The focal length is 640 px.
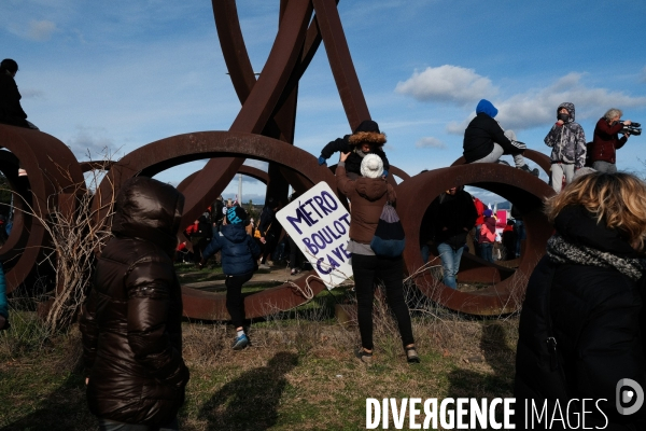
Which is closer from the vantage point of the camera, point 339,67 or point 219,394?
point 219,394

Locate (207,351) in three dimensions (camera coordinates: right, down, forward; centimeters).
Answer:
(-100, 118, 557)

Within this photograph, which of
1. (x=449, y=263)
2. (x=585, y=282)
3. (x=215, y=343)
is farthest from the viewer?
(x=449, y=263)

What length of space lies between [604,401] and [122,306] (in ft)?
6.03

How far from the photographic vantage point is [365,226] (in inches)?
216

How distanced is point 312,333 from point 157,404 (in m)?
3.49

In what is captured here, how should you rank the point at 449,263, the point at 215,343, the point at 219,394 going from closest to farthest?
the point at 219,394 < the point at 215,343 < the point at 449,263

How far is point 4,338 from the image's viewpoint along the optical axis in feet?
18.4

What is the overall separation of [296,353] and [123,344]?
3.27 meters

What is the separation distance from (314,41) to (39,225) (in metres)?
4.85

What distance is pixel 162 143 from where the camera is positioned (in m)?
6.55

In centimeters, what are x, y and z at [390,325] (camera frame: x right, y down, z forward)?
(62, 102, 597)

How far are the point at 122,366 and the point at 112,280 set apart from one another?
1.15 feet

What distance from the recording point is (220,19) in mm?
9820

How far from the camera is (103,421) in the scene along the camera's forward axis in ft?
8.49

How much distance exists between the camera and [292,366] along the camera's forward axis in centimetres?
540

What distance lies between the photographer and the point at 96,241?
19.7 feet

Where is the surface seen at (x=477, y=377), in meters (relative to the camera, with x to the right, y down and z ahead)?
(1.24, 1.30, 5.16)

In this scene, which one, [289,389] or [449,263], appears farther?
[449,263]

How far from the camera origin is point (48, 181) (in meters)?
6.66

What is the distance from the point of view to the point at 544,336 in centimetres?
239

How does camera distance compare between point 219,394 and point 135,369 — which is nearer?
point 135,369

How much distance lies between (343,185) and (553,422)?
367 cm
